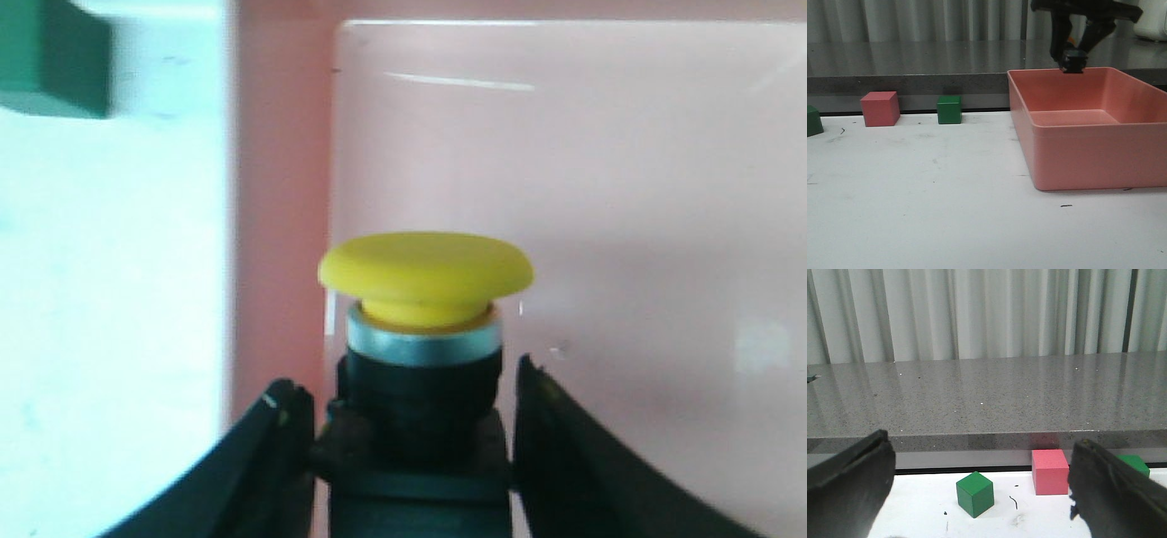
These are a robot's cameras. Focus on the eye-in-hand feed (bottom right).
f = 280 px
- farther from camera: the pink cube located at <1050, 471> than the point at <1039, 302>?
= No
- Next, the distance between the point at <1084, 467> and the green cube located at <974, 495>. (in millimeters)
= 400
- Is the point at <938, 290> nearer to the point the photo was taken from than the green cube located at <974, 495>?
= No
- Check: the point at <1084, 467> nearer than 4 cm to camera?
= No
